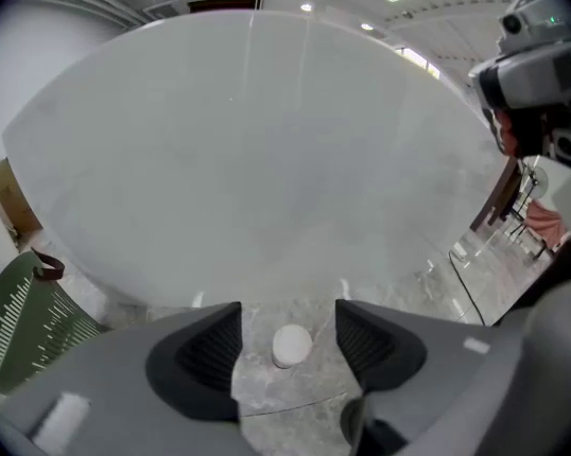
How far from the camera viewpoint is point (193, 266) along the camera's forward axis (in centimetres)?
28.5

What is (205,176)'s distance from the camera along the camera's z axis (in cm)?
17.5

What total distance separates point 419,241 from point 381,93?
0.411 meters

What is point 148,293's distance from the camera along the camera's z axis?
0.333 metres

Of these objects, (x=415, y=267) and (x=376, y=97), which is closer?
(x=376, y=97)

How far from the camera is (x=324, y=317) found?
42.1 centimetres

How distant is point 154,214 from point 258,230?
0.159 m

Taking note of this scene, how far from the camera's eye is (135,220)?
19.2 cm

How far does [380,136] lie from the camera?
172 mm

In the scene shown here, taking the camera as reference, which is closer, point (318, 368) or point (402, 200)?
point (402, 200)

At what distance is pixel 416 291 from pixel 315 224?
56.0cm

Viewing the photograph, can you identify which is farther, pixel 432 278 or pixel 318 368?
pixel 432 278

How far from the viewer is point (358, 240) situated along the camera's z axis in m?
0.312

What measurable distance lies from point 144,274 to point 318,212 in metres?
0.383

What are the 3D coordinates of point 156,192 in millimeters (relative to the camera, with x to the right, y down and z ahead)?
(-168, -46, 174)

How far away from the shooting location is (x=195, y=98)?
0.385 feet

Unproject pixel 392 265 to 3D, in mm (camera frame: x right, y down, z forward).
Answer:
(327, 116, 434)
